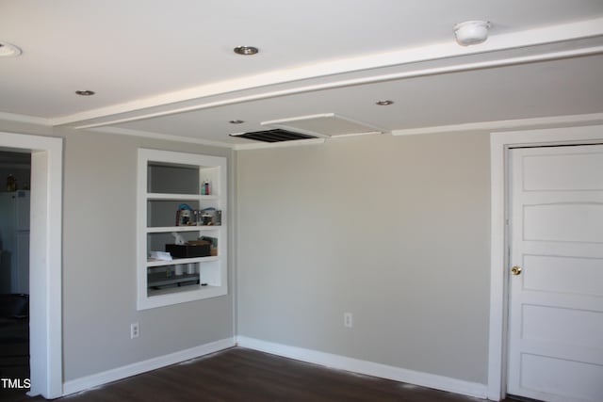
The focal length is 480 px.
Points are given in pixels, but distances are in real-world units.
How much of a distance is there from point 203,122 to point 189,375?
7.09 ft

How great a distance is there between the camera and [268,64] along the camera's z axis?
2.26m

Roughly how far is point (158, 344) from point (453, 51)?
3568 mm

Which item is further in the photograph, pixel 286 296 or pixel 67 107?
pixel 286 296

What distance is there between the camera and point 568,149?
3475 millimetres

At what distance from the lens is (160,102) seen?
2.91 metres

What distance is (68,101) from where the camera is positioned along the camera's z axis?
3.02m

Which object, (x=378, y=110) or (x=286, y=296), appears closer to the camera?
(x=378, y=110)

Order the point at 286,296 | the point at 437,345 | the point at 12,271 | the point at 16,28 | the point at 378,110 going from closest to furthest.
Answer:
1. the point at 16,28
2. the point at 378,110
3. the point at 437,345
4. the point at 286,296
5. the point at 12,271

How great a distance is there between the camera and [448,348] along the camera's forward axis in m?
3.84

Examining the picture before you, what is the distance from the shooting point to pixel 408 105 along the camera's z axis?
304cm

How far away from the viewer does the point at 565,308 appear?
3.50 m

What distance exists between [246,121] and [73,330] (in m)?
2.10

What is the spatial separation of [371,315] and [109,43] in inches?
121

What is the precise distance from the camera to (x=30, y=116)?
137 inches

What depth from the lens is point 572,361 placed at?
3.48m

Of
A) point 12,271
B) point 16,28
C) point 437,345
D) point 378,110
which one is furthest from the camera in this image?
point 12,271

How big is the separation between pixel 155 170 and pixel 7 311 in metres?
2.64

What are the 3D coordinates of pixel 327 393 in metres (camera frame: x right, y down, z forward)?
(0.20, 1.51, 3.78)

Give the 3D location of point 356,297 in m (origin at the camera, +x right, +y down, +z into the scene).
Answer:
(0.49, 0.86, 4.26)

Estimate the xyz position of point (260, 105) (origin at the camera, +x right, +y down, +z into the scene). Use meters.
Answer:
(-0.26, -0.60, 3.03)

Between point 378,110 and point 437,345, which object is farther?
point 437,345

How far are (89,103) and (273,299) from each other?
2.58m
